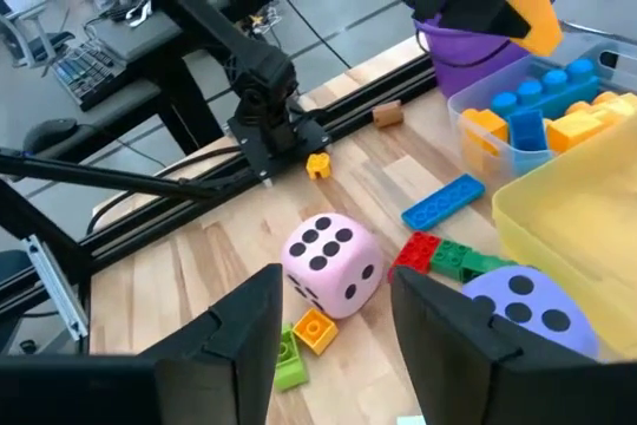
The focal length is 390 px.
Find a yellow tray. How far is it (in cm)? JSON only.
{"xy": [586, 216], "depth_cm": 39.1}
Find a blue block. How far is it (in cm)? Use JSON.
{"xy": [463, 190], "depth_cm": 44.8}
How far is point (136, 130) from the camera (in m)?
0.846
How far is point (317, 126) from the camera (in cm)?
59.9
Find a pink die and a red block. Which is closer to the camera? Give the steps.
Pink die: at (332, 257), depth ≈ 36.1 cm
Red block: at (418, 249), depth ≈ 40.8 cm
Compare the depths: 36.1 < 40.8
Answer: pink die
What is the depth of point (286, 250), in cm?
38.5
